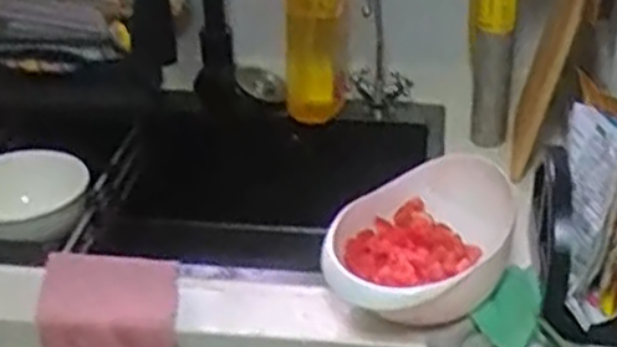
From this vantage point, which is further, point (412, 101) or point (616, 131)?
point (412, 101)

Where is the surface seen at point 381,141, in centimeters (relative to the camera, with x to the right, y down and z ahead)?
(10.0, -4.5, 128.5)

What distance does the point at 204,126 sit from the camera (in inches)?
51.21

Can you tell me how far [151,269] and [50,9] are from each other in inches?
15.21

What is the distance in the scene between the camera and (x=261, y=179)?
129.9 cm

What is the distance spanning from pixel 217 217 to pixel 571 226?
566 mm

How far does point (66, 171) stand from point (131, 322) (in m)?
0.279

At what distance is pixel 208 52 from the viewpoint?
4.290 feet

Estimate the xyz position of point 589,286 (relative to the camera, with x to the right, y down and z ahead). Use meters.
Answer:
(0.262, 0.106, 0.864)

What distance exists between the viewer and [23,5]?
1176 millimetres

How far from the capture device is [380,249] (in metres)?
0.949

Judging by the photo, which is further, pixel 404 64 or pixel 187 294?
pixel 404 64

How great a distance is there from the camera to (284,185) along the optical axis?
129.7cm

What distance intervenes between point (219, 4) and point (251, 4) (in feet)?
0.157

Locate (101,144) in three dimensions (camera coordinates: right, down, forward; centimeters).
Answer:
(-27.5, -3.8, 126.5)

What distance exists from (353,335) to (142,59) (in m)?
0.480

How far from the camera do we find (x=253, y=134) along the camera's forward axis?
1.294 m

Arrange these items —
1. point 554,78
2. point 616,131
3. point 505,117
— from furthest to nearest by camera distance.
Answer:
point 505,117 > point 554,78 > point 616,131

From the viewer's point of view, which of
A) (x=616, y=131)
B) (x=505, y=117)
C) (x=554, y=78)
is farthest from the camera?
(x=505, y=117)

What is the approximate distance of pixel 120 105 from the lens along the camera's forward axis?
126.1 cm

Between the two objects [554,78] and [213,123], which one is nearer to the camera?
[554,78]

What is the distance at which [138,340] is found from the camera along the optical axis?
94.1 centimetres

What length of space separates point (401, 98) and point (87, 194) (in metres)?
0.451
